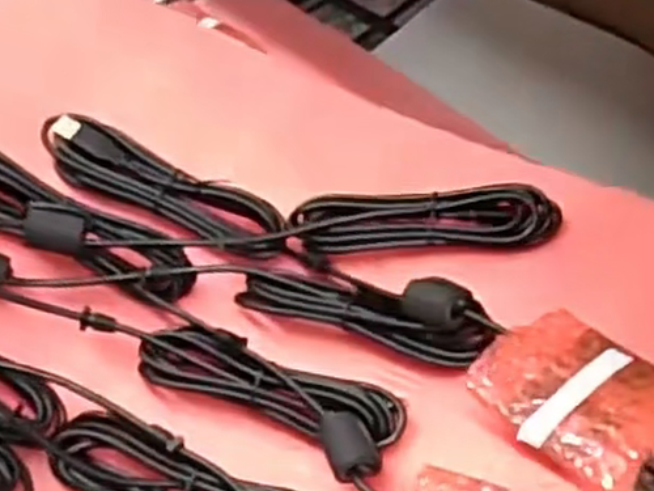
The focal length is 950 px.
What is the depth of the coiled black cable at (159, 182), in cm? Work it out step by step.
Edges: (41, 132), (285, 245)
True size ≈ 15.8 cm
Size in the image = √((285 - 41)² + (245 - 132)²) = 269 px
Depth = focal length · true size / size in the image = 950 · 15.8 / 269 = 55.8 cm
